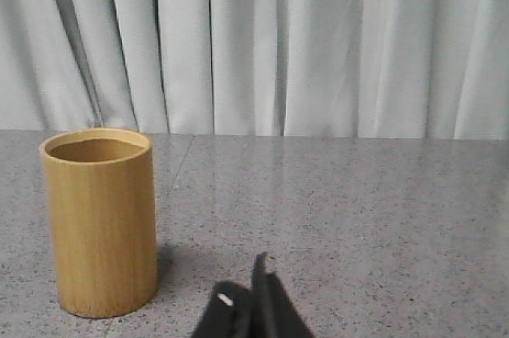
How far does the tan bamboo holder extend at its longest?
Around 15.2 cm
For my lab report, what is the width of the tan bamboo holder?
Around 7.9 cm
